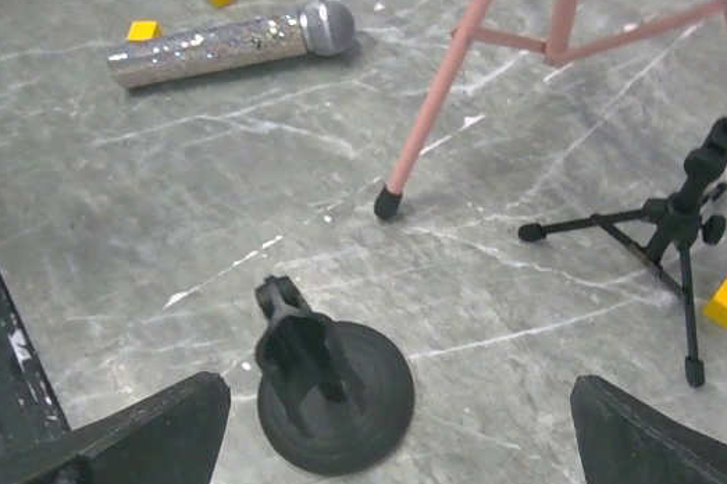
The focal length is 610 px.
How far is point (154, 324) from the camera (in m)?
0.483
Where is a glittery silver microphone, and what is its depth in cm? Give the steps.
Location: (302, 31)
Endpoints: (107, 62), (353, 23)
Apparent size = √((353 - 107)² + (62 - 23)²) = 249 px
Physical size ≈ 23.2 cm
Depth = focal length × physical size / apparent size = 610 × 23.2 / 249 = 56.8 cm
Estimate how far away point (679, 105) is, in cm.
55.2
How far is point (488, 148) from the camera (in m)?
0.541
